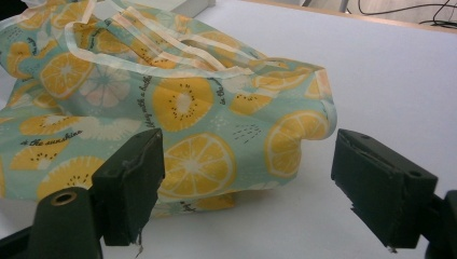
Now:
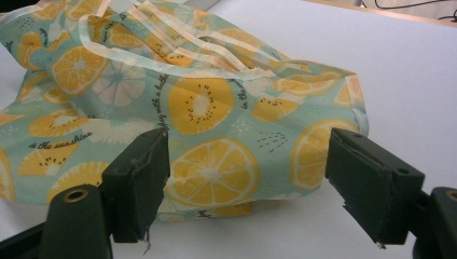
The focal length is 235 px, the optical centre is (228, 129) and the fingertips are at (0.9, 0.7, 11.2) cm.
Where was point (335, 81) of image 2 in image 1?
[306, 76]
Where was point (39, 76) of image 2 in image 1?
[29, 84]
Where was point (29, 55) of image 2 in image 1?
[18, 63]
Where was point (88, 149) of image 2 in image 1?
[79, 145]
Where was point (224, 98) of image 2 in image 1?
[204, 96]
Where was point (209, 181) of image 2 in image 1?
[190, 172]
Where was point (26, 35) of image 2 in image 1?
[14, 44]
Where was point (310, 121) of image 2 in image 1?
[283, 113]
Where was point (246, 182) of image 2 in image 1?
[224, 172]
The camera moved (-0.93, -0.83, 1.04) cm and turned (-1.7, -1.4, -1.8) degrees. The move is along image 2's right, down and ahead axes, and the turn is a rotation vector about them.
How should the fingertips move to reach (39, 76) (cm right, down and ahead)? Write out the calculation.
In image 1: (29, 84)
Lens distortion: small
Corrected for the turn = (29, 84) rotated by (1.7, 1.4, 1.8) degrees = (39, 72)
Disparity in y = 72 - 76 = -4 px, too small to triangulate
Estimated depth ≈ 20.7 cm
Right of the camera ≈ -16.8 cm
Down from the camera ≈ -4.7 cm
Offset = (right, down, depth) - fingertips = (-16.8, -4.7, 20.7) - (0.9, 0.7, 11.2) = (-17.7, -5.4, 9.5) cm
Is that point where the fingertips would close? no
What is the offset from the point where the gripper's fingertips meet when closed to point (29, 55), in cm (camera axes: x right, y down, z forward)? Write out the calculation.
In image 1: (18, 63)
Lens distortion: small
Corrected for the turn = (18, 63) rotated by (1.7, 1.4, 1.8) degrees = (29, 50)
Disparity in y = 50 - 55 = -5 px, too small to triangulate
Estimated depth ≈ 21.7 cm
Right of the camera = (x - centre x) * depth / focal length = (29 - 228) * 21.7 / 235 = -18.4 cm
Down from the camera = (y - centre y) * depth / focal length = (55 - 129) * 21.7 / 235 = -6.8 cm
Offset = (right, down, depth) - fingertips = (-18.4, -6.8, 21.7) - (0.9, 0.7, 11.2) = (-19.3, -7.5, 10.5) cm
Is that point where the fingertips would close? no
